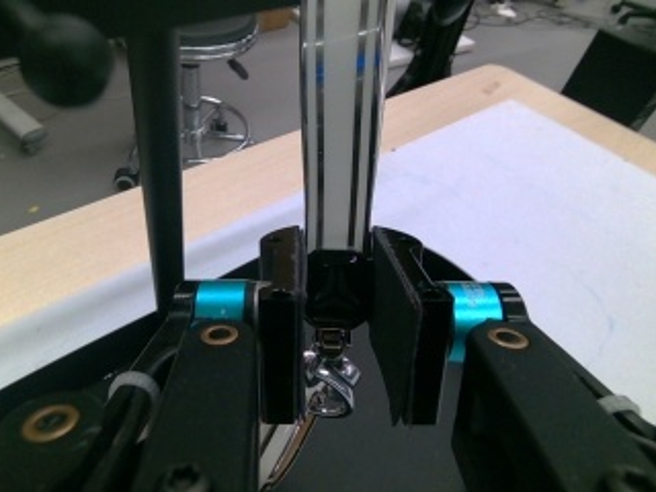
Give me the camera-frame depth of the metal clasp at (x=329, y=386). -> 9.9 cm
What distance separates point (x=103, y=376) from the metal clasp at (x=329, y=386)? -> 13.6 cm
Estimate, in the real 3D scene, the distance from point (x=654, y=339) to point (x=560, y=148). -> 20.7 cm
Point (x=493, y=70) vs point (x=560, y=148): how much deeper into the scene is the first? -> 14.9 cm
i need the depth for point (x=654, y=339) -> 28.7 cm
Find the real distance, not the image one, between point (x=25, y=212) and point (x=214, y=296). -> 128.3 cm
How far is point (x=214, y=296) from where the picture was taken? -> 7.8 cm
